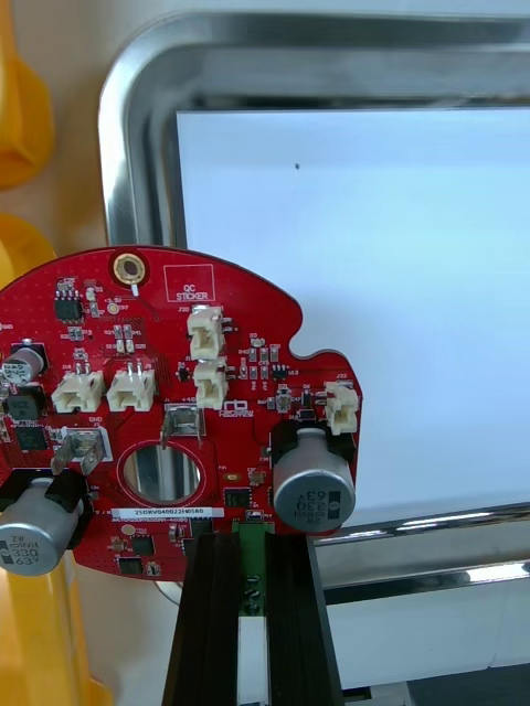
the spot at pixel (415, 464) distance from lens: 23.7cm
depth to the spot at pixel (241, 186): 19.0cm
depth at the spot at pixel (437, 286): 21.3cm
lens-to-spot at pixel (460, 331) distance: 22.1cm
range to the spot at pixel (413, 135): 19.5cm
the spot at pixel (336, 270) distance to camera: 20.4cm
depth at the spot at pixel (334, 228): 19.9cm
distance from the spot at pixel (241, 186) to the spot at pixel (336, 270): 5.8cm
